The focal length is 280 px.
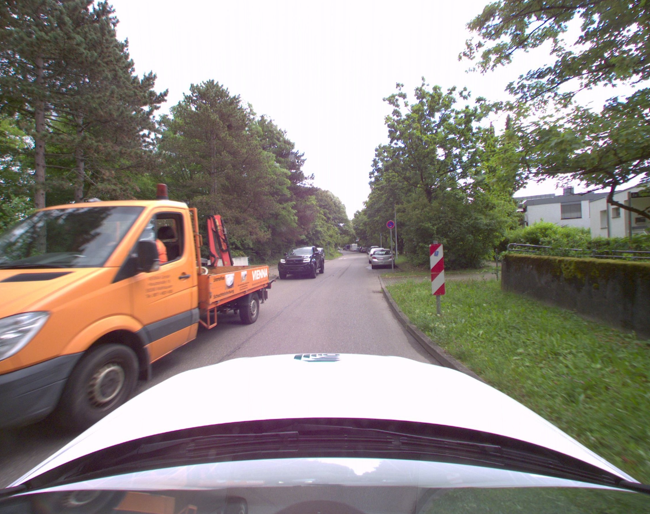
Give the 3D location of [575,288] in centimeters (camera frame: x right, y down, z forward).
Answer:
(448, 55, 526)

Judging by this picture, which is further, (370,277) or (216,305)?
(370,277)

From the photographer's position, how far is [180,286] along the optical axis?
11.8 feet

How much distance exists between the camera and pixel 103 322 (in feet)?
8.22

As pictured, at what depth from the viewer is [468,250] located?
1476 centimetres

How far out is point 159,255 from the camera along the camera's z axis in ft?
10.4

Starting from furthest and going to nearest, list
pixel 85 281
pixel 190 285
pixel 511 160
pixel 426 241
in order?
pixel 426 241 → pixel 511 160 → pixel 190 285 → pixel 85 281

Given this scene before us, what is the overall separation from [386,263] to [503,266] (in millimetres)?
12771

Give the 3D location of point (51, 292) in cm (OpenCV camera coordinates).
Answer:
(-239, 31, 236)

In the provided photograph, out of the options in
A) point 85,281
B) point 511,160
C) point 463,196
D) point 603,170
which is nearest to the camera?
point 85,281

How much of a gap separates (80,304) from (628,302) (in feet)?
22.3

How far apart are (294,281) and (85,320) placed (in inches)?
455

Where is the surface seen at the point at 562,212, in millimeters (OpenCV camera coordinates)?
(22841, -4319, 27978)

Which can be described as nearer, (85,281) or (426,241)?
(85,281)

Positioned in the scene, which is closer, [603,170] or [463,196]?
[603,170]

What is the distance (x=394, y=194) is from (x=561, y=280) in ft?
51.7

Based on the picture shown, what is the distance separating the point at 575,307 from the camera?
5270mm

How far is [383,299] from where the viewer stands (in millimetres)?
8459

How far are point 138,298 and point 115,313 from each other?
295mm

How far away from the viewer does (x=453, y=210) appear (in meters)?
15.5

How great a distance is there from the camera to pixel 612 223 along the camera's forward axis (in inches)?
758

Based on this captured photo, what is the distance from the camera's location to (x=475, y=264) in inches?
606

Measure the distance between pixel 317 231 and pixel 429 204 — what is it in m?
29.6
